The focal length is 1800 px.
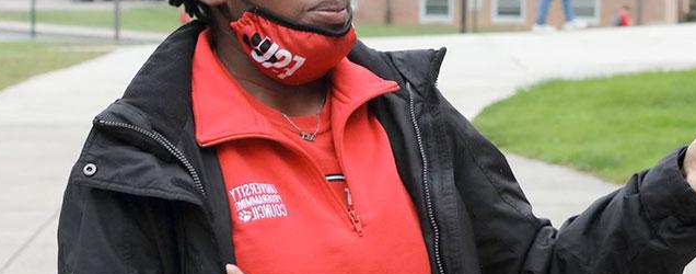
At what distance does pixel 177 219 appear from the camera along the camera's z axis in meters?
2.87

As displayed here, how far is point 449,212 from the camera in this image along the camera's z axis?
2.96m

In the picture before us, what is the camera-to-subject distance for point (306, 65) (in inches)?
120

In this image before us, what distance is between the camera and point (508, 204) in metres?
3.12

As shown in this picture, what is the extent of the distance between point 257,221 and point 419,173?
301 millimetres

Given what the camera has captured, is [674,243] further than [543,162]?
No

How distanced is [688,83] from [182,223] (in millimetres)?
12584

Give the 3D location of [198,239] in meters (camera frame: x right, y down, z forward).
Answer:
(-0.24, 0.16, 2.84)

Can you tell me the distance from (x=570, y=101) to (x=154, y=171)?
39.6ft

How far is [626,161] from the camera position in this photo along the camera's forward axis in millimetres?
11073

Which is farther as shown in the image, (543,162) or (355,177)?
(543,162)

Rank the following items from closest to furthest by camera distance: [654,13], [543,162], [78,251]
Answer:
1. [78,251]
2. [543,162]
3. [654,13]

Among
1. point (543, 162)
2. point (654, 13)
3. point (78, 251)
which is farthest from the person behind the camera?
point (654, 13)

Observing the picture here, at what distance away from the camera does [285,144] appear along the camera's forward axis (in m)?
2.95

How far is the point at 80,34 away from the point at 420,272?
37864 mm

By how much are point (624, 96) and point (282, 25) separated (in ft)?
38.4

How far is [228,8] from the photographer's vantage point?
3162 mm

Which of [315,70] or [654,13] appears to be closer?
[315,70]

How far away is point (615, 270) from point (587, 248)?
6 cm

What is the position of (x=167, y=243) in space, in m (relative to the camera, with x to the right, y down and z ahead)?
(-0.29, 0.17, 2.86)

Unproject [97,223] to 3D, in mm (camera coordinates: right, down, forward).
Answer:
(-389, 133, 2802)

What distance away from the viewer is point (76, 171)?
287 cm

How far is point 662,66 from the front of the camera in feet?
59.8
